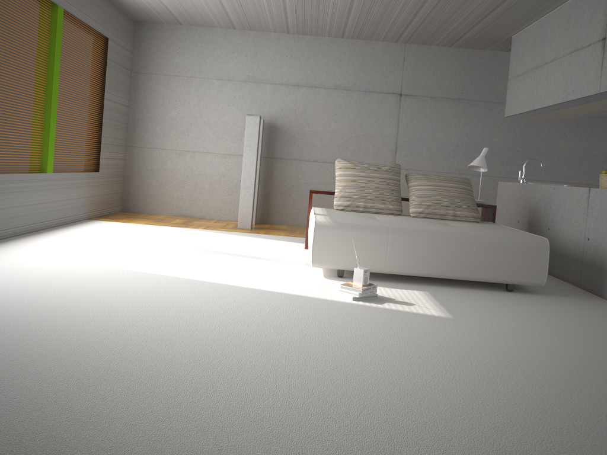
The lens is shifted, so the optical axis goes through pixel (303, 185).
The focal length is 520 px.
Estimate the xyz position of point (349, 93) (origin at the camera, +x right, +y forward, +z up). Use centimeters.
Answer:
(76, 863, 151)

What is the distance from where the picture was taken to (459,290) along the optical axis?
4.66 m

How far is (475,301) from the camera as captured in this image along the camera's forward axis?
428 cm

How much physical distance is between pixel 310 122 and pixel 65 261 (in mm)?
4967

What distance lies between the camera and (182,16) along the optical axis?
8.06m

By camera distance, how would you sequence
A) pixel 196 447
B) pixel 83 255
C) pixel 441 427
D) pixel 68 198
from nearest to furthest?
1. pixel 196 447
2. pixel 441 427
3. pixel 83 255
4. pixel 68 198

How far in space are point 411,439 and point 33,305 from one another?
2395 mm

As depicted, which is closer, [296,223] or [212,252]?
[212,252]

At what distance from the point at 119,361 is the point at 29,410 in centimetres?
54

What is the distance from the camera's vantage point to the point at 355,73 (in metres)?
8.61

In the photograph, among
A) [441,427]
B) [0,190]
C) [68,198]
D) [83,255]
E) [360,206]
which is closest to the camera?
[441,427]

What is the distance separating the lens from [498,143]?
28.3 feet

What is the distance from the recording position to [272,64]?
8.61m

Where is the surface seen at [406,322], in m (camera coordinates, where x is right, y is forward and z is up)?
(0.69, 3.50, -0.92)

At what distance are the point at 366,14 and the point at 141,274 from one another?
4.77 m

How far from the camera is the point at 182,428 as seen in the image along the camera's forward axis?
1.89 meters

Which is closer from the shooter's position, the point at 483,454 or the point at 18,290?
the point at 483,454

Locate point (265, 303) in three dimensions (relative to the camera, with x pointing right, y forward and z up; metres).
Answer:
(-0.26, 3.68, -0.83)

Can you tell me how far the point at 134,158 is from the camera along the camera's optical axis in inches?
342

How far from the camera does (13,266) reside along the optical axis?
415 centimetres

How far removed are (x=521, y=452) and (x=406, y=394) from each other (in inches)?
21.7

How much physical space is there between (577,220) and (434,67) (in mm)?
3967

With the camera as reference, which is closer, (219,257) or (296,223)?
(219,257)
